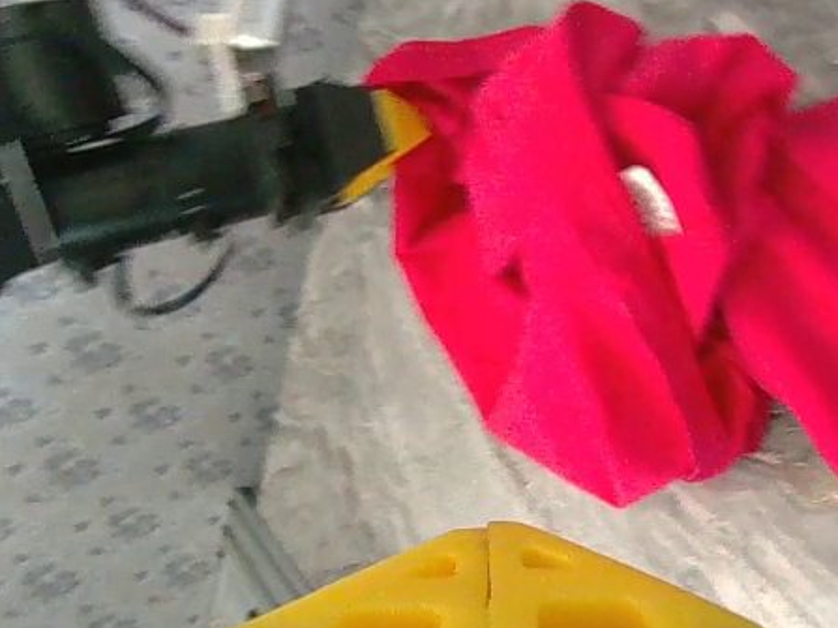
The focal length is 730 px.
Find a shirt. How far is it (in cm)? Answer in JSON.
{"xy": [628, 265], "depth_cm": 24.8}
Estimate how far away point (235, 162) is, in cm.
37.7
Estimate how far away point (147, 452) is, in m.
0.730
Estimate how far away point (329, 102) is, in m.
0.389
